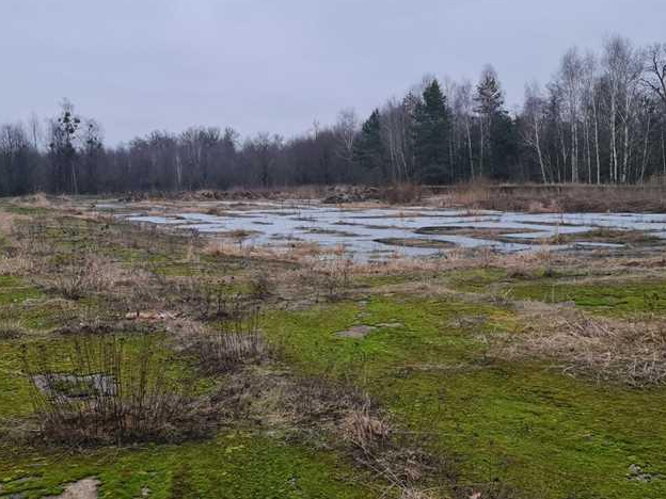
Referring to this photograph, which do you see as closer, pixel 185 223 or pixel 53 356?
pixel 53 356

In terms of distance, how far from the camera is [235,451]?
392 centimetres

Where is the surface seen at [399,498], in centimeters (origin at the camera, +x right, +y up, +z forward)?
(34, -130, 326)

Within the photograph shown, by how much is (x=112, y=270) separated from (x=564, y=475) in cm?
985

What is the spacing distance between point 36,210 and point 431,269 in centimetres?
3579

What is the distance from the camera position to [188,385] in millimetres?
5213

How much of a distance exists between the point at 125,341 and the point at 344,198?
44.4 metres

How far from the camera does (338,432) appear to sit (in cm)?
411

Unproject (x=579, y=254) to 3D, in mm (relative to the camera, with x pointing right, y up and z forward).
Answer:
(5366, -93, 13648)

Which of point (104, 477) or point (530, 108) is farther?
point (530, 108)

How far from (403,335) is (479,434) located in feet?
9.14

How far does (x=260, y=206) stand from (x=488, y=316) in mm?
40018

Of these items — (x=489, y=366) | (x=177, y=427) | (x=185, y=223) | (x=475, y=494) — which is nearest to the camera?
(x=475, y=494)

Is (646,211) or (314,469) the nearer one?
(314,469)

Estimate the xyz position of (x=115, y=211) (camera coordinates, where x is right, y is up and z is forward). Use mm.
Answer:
(-14701, 2562, 40345)

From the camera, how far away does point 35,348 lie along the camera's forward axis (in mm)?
6380

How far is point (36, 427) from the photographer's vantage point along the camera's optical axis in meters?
4.16

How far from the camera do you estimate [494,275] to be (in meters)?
11.1

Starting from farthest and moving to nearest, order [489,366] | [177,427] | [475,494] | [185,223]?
1. [185,223]
2. [489,366]
3. [177,427]
4. [475,494]

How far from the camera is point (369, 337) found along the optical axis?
6782 millimetres

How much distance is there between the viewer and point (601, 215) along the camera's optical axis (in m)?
28.7

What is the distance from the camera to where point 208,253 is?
14.8 metres

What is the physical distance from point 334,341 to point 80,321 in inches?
127
